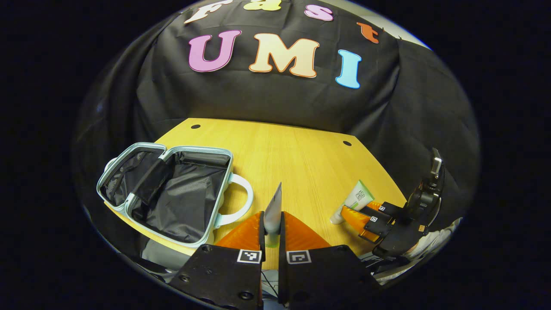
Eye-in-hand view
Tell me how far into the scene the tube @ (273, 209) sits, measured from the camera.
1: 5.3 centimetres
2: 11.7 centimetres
2
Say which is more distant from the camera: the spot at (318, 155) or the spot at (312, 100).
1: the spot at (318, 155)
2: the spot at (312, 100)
2
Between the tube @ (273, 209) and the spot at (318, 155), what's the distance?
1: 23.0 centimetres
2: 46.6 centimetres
2
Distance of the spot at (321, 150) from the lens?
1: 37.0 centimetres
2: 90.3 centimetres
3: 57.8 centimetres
3
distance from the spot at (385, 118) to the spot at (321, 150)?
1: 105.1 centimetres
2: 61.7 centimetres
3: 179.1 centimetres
2
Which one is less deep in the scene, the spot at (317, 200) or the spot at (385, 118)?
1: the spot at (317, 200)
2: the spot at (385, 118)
1
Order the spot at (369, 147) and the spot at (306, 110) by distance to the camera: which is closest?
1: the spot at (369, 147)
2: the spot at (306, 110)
2
